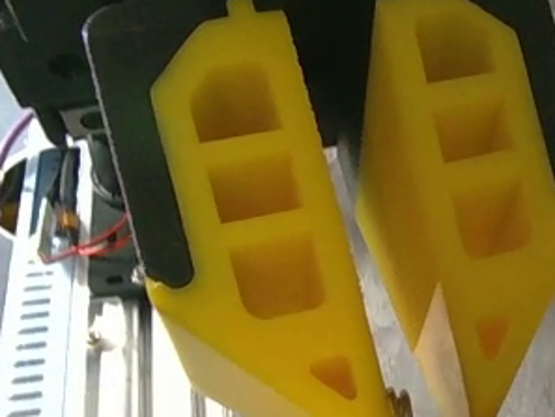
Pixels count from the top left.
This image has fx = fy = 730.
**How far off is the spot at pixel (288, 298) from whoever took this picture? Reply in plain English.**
That's 0.104 metres.

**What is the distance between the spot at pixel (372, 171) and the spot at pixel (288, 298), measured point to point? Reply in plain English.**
Just about 0.036 metres.

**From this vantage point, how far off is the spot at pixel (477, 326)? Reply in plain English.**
It's roughly 0.097 metres from the lens.

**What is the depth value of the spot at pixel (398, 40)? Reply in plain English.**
About 0.103 metres.

